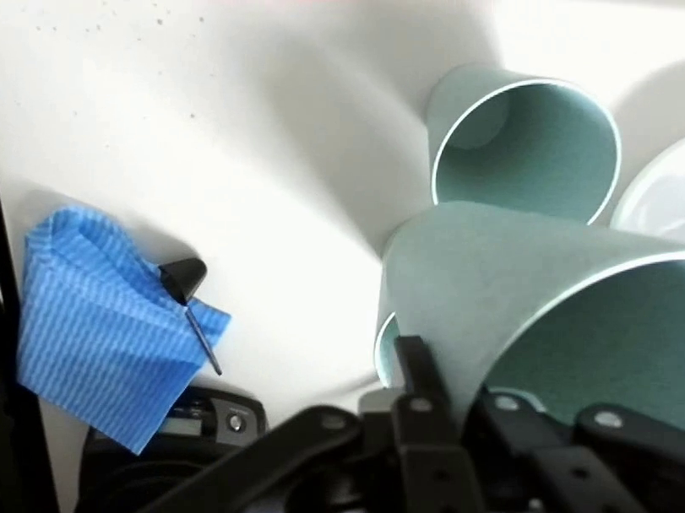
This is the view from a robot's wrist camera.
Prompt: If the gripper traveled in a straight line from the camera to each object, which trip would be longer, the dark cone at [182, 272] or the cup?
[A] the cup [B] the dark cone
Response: [B] the dark cone

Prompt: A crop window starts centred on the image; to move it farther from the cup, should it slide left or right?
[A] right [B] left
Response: [B] left

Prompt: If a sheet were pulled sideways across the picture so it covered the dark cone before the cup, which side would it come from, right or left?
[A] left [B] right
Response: [A] left

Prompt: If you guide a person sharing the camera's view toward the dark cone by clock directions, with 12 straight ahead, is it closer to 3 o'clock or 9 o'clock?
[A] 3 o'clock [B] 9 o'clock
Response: [B] 9 o'clock

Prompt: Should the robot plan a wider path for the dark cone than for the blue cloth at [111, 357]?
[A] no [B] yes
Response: [A] no

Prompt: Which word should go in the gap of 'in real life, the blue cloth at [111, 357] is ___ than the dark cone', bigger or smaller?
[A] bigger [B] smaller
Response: [A] bigger

